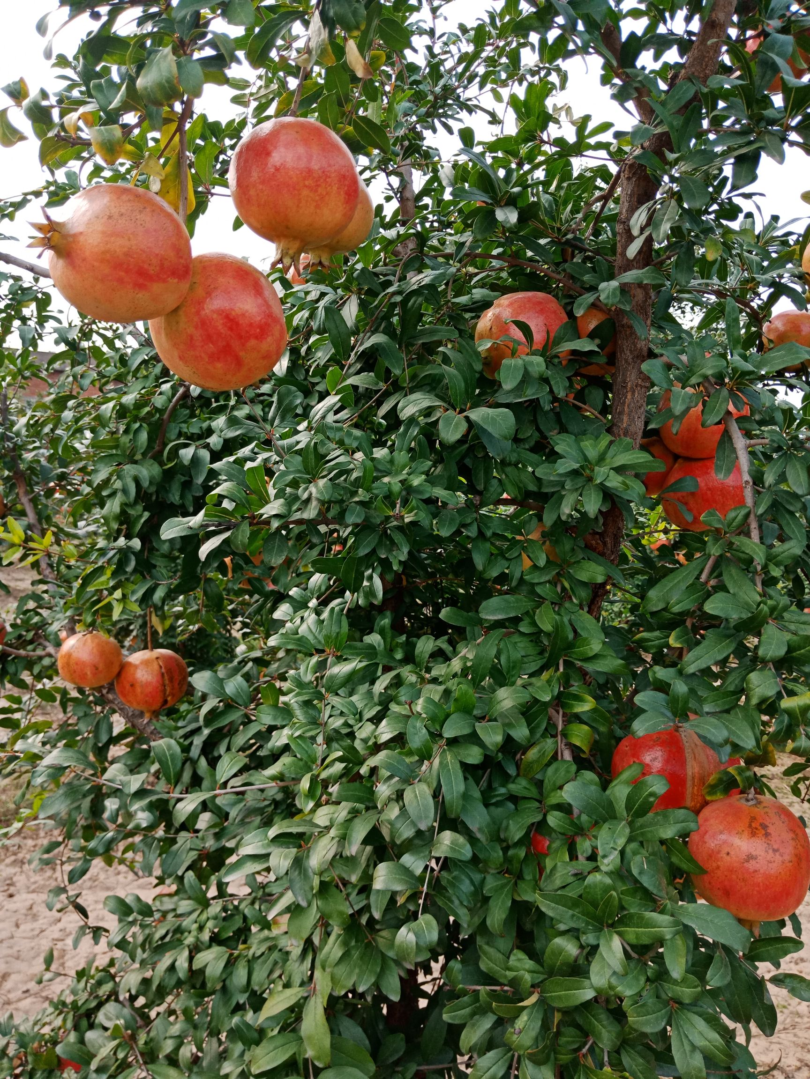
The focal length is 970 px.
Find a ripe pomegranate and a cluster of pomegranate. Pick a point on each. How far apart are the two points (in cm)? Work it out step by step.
Ripe pomegranate: pixel (119, 254), depth ≈ 54.4 cm
Cluster of pomegranate: pixel (211, 288), depth ≈ 59.8 cm
Offset in the image plane ≈ 4.1 cm
Depth offset = 59.8 - 54.4 = 5.4 cm
Total distance = sqrt(offset in the image plane^2 + depth offset^2) = sqrt(4.1^2 + 5.4^2) = 6.8 cm
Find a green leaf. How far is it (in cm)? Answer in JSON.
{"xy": [715, 925], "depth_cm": 60.9}
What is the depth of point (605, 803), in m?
0.663
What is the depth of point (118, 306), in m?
0.558
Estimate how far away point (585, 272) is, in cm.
85.9
